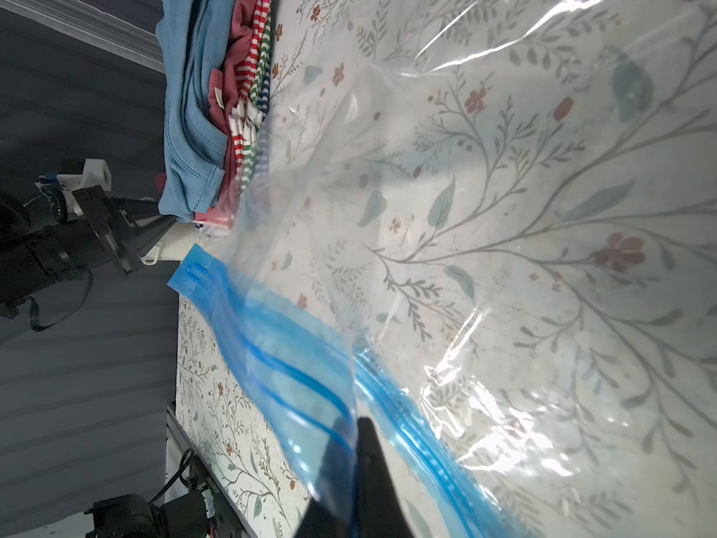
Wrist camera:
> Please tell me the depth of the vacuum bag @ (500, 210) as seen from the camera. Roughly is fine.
0.16 m
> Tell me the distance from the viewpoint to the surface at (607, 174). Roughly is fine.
0.13 m
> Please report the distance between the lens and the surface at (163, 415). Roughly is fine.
0.68 m
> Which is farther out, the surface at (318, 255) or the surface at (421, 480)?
the surface at (318, 255)
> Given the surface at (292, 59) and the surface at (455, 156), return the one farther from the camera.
the surface at (292, 59)
